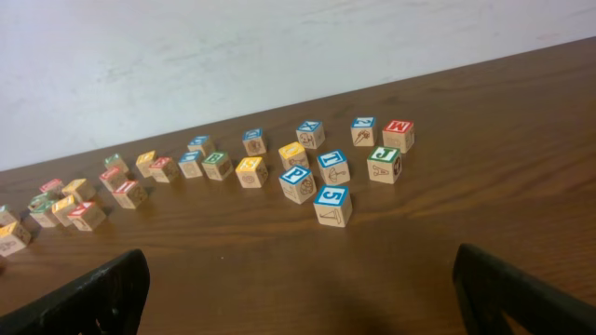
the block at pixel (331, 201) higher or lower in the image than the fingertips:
Higher.
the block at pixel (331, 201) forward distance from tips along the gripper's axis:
19.0cm.
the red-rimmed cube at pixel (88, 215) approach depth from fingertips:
27.5cm.
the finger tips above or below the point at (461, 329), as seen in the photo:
Above.
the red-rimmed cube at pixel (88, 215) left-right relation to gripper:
Left.
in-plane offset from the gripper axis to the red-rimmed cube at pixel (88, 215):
28.9cm to the left / 16.4cm down.
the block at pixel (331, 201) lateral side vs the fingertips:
Right.
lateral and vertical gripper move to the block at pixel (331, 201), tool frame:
3.6cm to the right / 8.7cm down.
